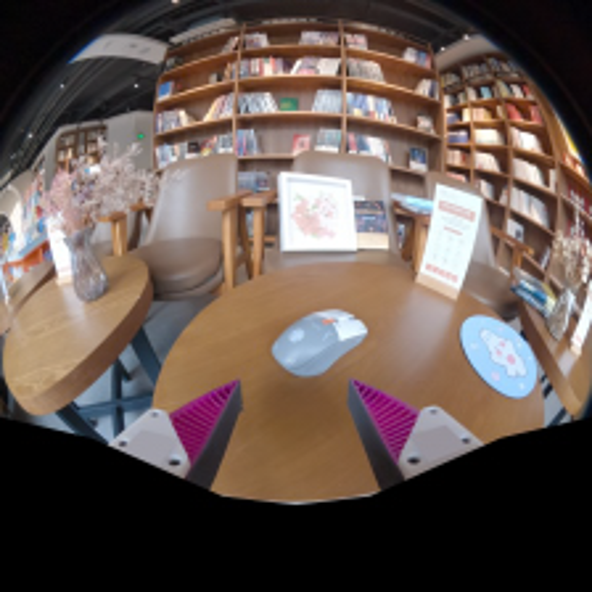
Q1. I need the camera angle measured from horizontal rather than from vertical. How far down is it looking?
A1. Approx. 32°.

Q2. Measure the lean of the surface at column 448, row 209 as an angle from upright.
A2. Approx. 1°.

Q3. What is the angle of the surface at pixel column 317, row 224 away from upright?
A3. Approx. 31°.

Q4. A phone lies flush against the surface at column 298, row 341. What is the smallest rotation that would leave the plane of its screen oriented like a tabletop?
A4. Approx. 31°.

